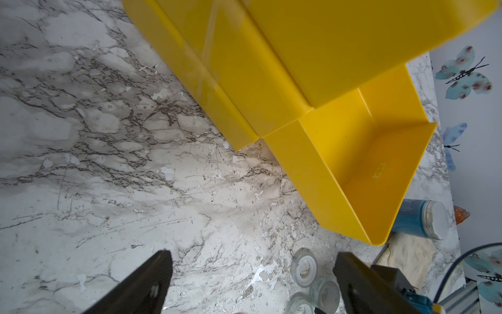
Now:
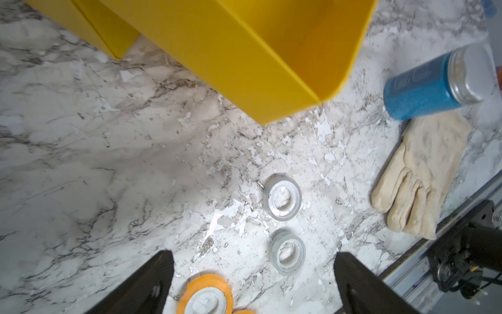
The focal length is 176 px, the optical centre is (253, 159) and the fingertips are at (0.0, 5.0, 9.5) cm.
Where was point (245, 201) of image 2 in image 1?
[280, 263]
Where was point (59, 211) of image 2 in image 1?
[171, 237]
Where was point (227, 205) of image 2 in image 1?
[268, 263]
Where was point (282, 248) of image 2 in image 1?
[297, 310]
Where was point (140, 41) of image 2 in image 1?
[251, 143]
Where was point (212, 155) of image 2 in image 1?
[268, 223]
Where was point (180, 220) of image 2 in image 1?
[237, 266]
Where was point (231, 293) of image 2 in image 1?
out of view
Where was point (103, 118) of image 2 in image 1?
[215, 182]
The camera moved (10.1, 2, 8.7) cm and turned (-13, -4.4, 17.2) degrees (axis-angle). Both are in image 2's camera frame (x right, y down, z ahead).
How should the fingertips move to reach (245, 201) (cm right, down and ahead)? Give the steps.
In image 1: (280, 263)
Lens distortion: small
Corrected for the turn = (280, 263) rotated by (13, 4.4, -17.2) degrees = (313, 204)
Shift in x = 313 - 245 = 68 px
Pixels from centre = 313 - 253 = 60 px
Depth = (focal length · move right - pixels from centre · move ahead) / shift = (176 · 10.1 - 60 · 8.7) / 68 = (1777.6 - 522) / 68 = 1255.6 / 68 = 18.5 cm
Right of the camera ≈ -0.8 cm
Down from the camera ≈ 4.1 cm
From the fingertips = (right, down, depth) - fingertips = (-0.8, 4.1, 18.5) - (0.0, 5.0, 9.5) = (-0.8, -0.9, 9.0) cm
Between the fingers? no
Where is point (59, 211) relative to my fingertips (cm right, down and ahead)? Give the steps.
In image 1: (171, 237)
Lens distortion: small
Corrected for the turn = (171, 237) rotated by (13, 4.4, -17.2) degrees = (211, 208)
Shift in x = 211 - 59 = 152 px
Pixels from centre = 211 - 253 = -42 px
Depth = (focal length · move right - pixels from centre · move ahead) / shift = (176 · 10.1 - (-42) · 8.7) / 152 = (1777.6 - (-365.4)) / 152 = 2143 / 152 = 14.1 cm
Right of the camera ≈ -15.6 cm
Down from the camera ≈ 3.8 cm
From the fingertips = (right, down, depth) - fingertips = (-15.6, 3.8, 14.1) - (0.0, 5.0, 9.5) = (-15.6, -1.2, 4.6) cm
Between the fingers? no
